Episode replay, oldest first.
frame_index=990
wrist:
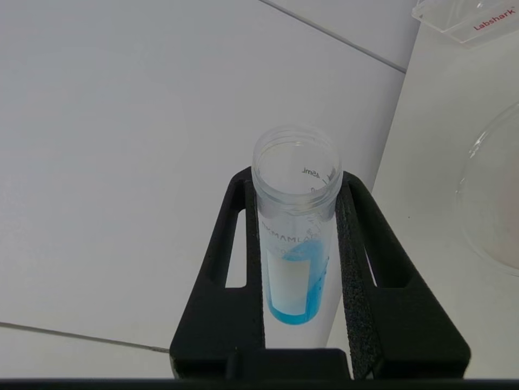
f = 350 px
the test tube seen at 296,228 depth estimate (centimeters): 12.0
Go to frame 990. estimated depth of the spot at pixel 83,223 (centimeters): 34.7
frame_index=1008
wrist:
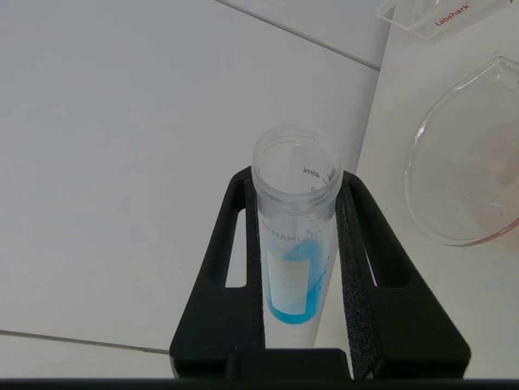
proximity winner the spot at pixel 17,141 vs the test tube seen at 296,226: test tube seen at 296,226
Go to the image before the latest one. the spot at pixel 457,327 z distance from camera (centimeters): 27.9
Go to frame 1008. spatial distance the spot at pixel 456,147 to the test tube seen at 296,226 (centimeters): 13.2
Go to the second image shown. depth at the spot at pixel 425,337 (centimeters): 6.5
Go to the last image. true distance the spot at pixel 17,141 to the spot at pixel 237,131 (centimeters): 22.6
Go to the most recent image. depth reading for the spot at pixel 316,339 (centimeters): 43.2
